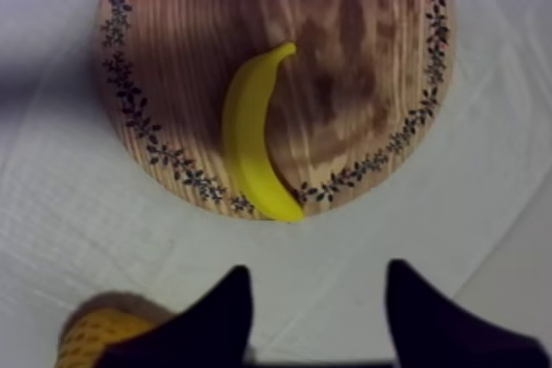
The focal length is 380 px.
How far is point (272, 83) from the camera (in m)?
0.264
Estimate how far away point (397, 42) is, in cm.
30.8
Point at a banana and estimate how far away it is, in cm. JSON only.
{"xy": [252, 132], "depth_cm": 26.3}
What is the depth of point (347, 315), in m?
0.438
